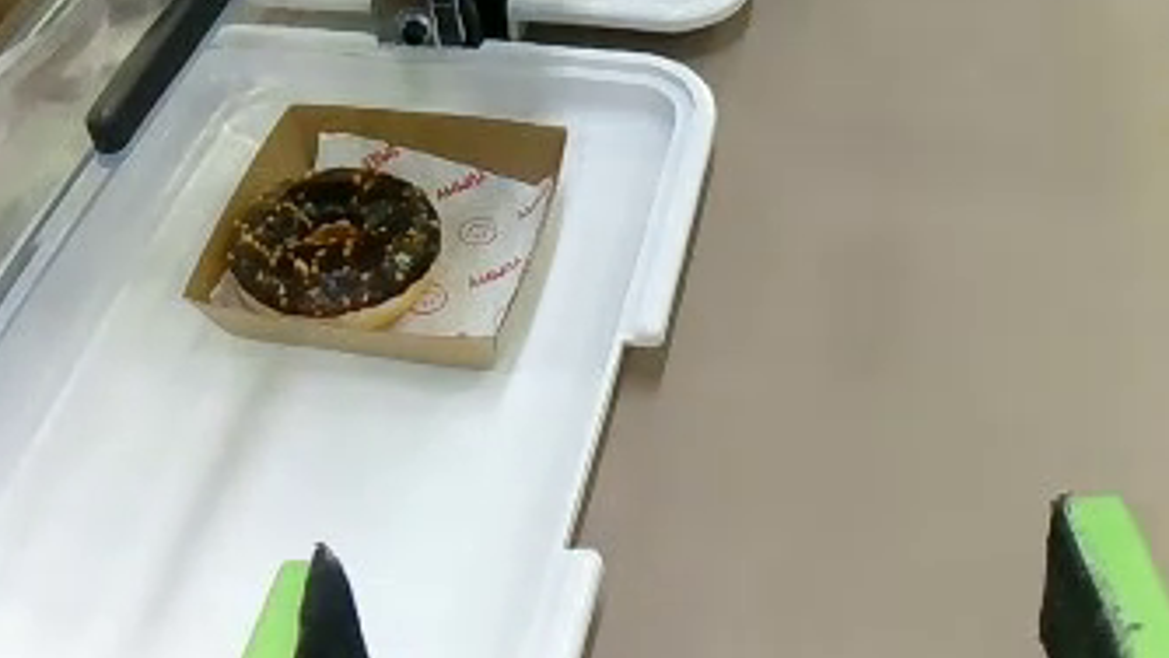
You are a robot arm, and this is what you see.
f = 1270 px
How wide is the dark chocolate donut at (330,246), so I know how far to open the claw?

88 mm.

